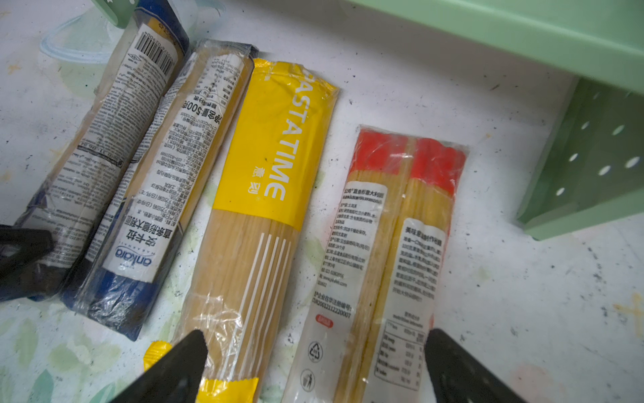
Prompt: From the wrist camera view, how far is the red-ended bag seen at x=390, y=244 from the fingertips?
Response: Something like 8.3 cm.

Prompt: Relative to the claw's center line in the wrist camera, how far up or down is the yellow bag seen at x=265, y=174?
Response: The yellow bag seen at x=265, y=174 is 3.2 cm up.

Prompt: does the gripper need to shift left to line up with the yellow bag seen at x=265, y=174
Return a boolean.
Response: True

Prompt: I need the approach-axis distance from the fingertips to the yellow bag seen at x=265, y=174.
Response: About 11.1 cm, forward only.

